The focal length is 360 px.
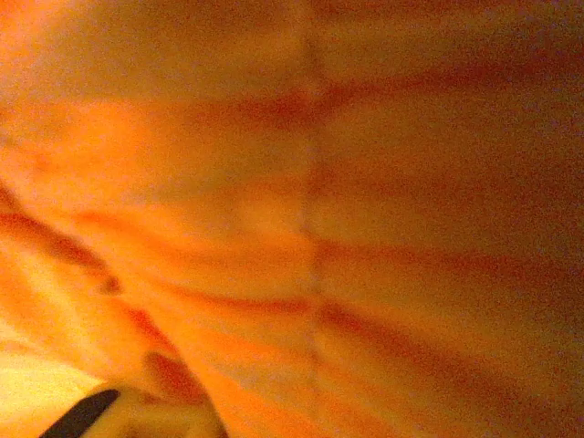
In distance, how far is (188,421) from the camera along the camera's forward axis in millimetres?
58

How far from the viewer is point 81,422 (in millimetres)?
54

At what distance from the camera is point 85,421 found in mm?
55

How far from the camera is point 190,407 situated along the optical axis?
0.060 m

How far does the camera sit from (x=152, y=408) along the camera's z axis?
5.9 cm
